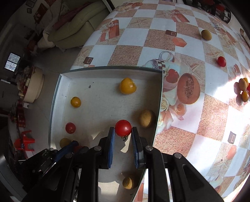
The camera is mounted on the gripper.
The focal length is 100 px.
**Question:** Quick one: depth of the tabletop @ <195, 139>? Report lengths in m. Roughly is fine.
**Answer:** Close to 0.11 m.

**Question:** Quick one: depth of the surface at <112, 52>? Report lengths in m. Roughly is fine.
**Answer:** Close to 0.19 m.

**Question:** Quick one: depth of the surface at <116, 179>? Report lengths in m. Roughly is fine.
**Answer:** Close to 0.14 m.

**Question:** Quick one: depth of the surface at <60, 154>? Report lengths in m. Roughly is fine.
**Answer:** Close to 0.13 m.

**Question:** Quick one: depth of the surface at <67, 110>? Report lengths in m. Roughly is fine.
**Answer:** Close to 0.20 m.

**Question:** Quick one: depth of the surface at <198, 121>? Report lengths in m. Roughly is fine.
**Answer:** Close to 0.11 m.

